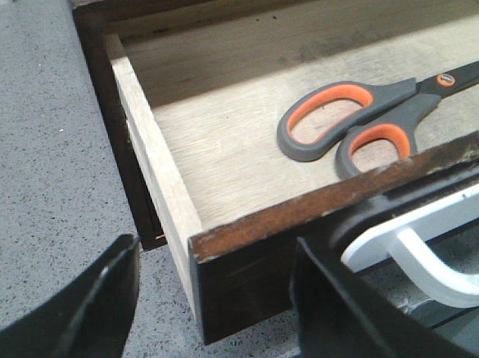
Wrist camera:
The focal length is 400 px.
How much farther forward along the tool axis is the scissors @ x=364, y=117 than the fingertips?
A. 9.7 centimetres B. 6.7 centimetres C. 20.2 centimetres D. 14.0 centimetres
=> D
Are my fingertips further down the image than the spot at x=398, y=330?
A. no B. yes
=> A
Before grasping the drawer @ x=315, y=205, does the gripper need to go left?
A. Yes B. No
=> B
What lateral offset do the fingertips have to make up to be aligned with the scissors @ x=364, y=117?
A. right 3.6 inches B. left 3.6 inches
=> A
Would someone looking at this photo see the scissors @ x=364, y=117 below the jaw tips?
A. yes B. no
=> B
